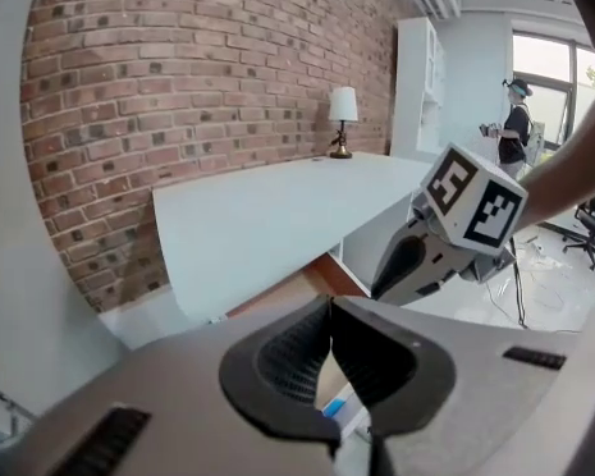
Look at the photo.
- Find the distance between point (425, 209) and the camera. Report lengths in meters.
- 0.189 meters.
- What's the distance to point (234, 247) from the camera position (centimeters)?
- 33.0 centimeters.
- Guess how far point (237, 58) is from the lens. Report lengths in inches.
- 21.6 inches.
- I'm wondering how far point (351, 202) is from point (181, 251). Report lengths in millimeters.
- 394 millimeters.
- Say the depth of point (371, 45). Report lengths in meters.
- 0.901 meters.
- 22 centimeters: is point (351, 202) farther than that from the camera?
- Yep.
